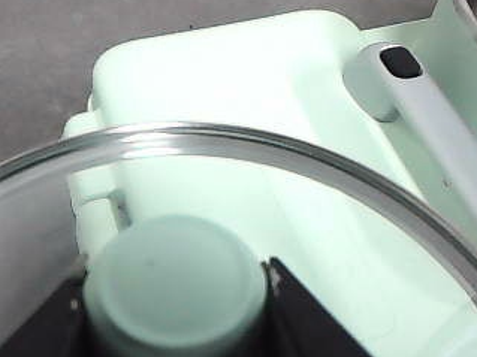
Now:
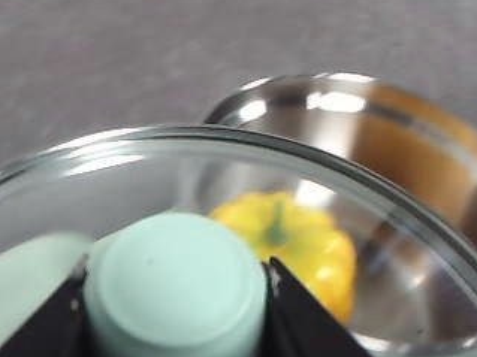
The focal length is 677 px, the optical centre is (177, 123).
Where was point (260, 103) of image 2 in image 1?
out of view
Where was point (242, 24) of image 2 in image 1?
out of view
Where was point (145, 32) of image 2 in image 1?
out of view
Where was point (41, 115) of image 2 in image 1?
out of view
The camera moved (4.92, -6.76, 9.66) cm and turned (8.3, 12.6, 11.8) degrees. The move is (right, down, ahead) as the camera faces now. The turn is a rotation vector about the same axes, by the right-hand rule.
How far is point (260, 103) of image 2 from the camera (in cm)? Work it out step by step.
In image 1: out of view, so can't triangulate
Depth ≈ 35.0 cm
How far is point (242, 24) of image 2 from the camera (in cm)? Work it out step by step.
In image 1: out of view, so can't triangulate
Depth ≈ 64.4 cm
